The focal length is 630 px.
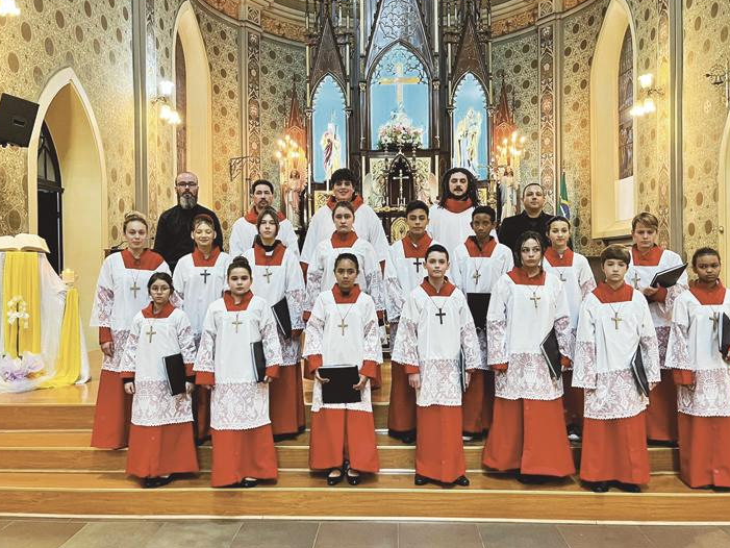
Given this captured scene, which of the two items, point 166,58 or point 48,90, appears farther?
point 166,58

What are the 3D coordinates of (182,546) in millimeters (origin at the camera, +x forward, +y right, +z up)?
(3945, -1120, -1674)

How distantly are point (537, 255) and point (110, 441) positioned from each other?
3.51m

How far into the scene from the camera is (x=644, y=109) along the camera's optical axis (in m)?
9.88

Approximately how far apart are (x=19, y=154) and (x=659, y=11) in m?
9.29

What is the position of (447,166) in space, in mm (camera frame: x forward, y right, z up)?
(13471, 1758, 2303)

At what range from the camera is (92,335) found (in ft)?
30.6

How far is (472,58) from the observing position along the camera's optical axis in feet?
44.2

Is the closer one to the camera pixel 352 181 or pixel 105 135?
pixel 352 181

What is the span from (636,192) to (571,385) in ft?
23.6

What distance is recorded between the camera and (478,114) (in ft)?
44.5

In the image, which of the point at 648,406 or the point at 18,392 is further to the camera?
the point at 18,392

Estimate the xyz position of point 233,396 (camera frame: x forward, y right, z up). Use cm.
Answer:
(450, -92, -86)

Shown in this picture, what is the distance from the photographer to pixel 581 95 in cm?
1270

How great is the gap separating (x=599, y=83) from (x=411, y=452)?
32.6 ft

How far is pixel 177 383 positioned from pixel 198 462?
708mm

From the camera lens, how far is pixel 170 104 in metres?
10.8

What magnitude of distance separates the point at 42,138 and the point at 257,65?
616 cm

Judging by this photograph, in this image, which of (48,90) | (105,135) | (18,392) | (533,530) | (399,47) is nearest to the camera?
(533,530)

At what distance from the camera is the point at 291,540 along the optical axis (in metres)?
4.01

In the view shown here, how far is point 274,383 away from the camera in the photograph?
16.3 feet

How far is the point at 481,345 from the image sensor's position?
4.86 meters

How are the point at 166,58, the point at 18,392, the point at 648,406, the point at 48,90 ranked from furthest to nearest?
the point at 166,58 → the point at 48,90 → the point at 18,392 → the point at 648,406
